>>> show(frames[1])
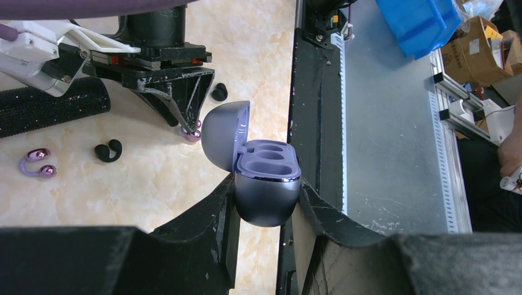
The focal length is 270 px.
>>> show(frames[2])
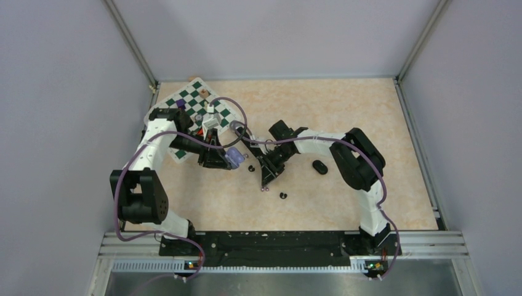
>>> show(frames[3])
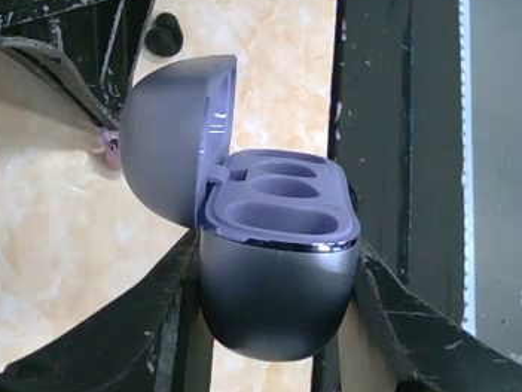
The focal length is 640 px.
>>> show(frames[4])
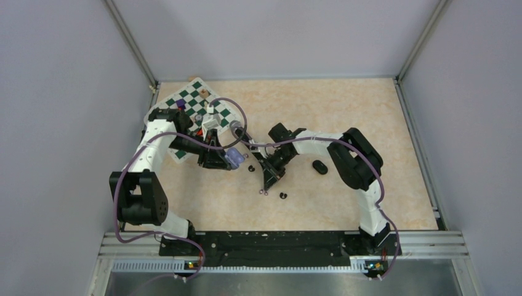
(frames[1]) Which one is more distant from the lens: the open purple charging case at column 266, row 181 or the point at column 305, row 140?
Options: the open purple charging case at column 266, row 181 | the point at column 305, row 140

the point at column 305, row 140

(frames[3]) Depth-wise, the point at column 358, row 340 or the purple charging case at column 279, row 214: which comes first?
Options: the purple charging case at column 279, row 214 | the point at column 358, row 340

the point at column 358, row 340

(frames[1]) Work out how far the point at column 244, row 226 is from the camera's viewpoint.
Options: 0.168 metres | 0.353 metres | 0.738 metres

0.353 metres

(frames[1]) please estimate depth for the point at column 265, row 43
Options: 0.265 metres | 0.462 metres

0.462 metres

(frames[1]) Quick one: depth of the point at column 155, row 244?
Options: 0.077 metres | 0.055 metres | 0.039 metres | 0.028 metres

0.039 metres

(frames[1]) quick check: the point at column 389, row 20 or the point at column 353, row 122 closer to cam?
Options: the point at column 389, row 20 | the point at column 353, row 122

the point at column 353, row 122

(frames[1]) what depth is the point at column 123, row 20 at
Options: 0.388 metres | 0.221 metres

0.221 metres

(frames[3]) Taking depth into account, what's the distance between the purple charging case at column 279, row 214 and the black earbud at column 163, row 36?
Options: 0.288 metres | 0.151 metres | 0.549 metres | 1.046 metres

0.288 metres

